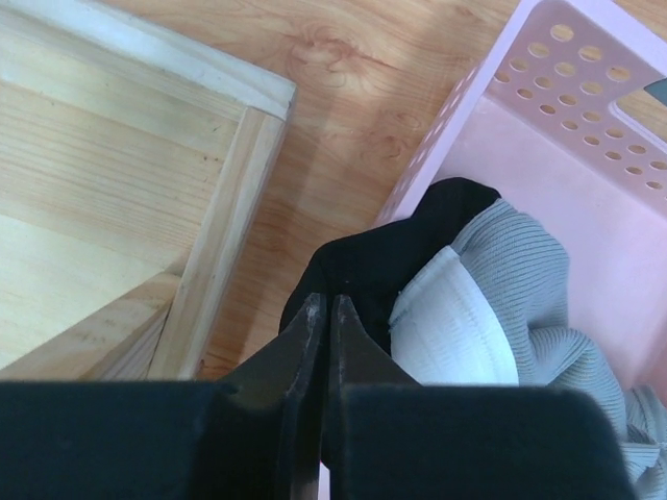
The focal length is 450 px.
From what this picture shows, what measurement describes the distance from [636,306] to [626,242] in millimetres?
39

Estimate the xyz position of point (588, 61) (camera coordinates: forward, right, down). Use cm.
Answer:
(17.7, 10.4, -7.6)

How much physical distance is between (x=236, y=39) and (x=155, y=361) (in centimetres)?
15.6

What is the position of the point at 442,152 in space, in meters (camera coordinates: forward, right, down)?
(0.159, 0.039, -0.035)

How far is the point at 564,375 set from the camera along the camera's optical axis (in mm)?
209

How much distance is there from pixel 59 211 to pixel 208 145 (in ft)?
0.247

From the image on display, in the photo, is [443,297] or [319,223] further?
[319,223]

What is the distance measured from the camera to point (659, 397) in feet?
0.796

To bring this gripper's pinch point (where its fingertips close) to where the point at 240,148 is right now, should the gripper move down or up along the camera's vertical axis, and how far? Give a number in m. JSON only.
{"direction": "up", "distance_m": 0.058}

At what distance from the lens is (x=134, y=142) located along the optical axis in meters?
0.214

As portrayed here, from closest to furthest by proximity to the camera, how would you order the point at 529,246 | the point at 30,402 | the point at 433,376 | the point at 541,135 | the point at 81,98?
the point at 30,402
the point at 433,376
the point at 529,246
the point at 81,98
the point at 541,135

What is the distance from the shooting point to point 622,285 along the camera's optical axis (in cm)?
25.6

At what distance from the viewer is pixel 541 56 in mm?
188

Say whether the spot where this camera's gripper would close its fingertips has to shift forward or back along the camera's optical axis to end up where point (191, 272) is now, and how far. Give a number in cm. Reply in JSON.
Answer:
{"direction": "forward", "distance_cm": 2.6}

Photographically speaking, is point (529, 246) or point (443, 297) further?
point (529, 246)

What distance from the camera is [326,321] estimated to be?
0.398 ft

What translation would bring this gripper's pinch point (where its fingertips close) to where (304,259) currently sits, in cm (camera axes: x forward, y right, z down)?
(8.3, -1.4, -1.4)

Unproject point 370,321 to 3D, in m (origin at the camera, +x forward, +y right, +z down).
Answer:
(0.162, 0.014, 0.026)

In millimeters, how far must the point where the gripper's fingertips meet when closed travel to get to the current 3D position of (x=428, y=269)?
42

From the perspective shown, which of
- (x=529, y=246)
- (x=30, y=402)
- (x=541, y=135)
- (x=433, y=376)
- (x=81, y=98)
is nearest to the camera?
(x=30, y=402)

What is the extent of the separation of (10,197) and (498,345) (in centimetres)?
22.1

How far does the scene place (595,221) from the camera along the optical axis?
0.824ft

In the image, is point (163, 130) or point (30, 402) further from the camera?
point (163, 130)

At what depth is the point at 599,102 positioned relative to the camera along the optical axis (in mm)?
195

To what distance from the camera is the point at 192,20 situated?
21.9cm

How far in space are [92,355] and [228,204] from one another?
7.9 cm
